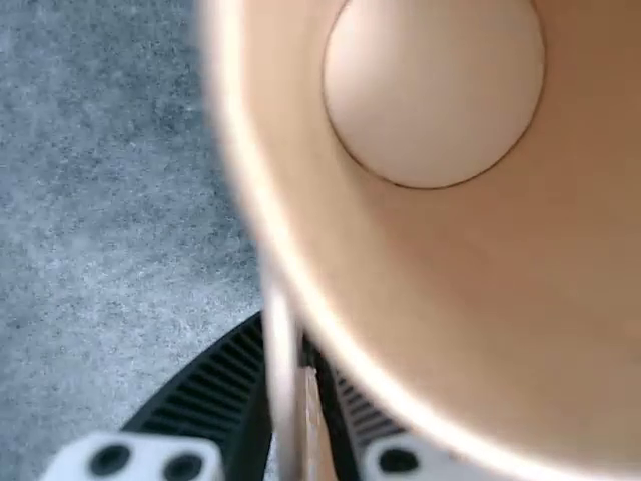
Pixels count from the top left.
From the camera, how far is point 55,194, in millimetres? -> 215 millimetres
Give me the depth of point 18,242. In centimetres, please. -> 22.0 centimetres
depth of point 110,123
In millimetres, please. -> 207 millimetres
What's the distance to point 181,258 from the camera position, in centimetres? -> 22.1 centimetres
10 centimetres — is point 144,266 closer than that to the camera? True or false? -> false
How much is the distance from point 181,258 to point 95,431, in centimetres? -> 11.0 centimetres
